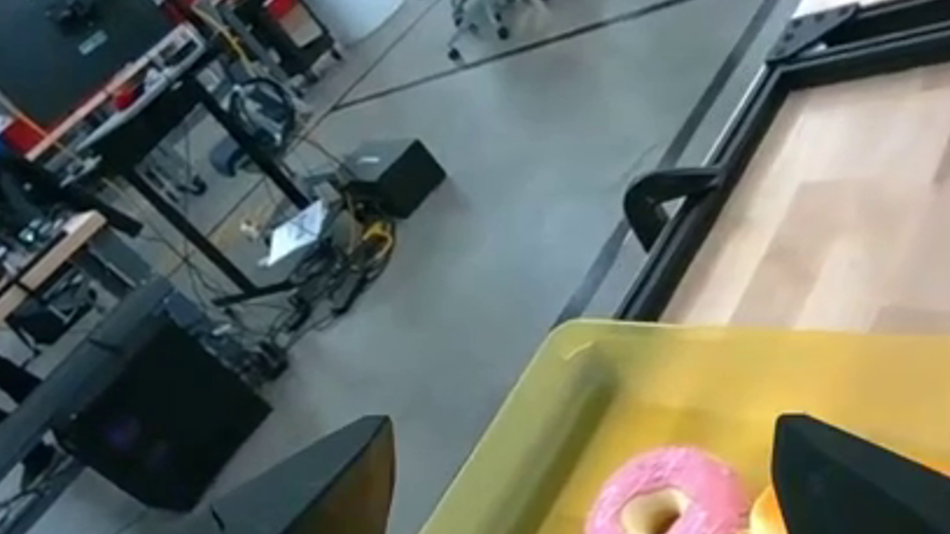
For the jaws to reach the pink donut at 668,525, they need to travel 6.3 centimeters right, 17.1 centimeters down and 21.6 centimeters forward.
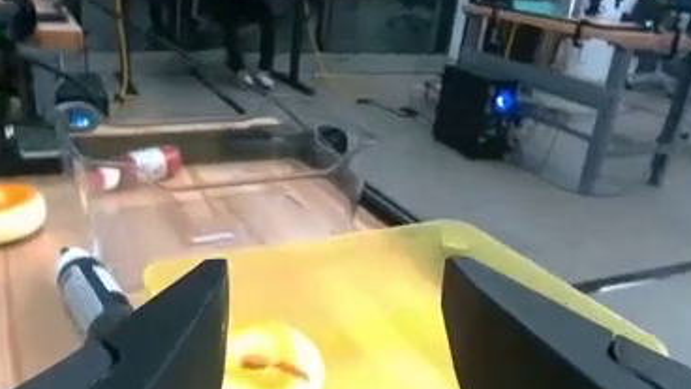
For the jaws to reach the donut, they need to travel 2.6 centimeters left, 16.5 centimeters down and 18.9 centimeters forward.
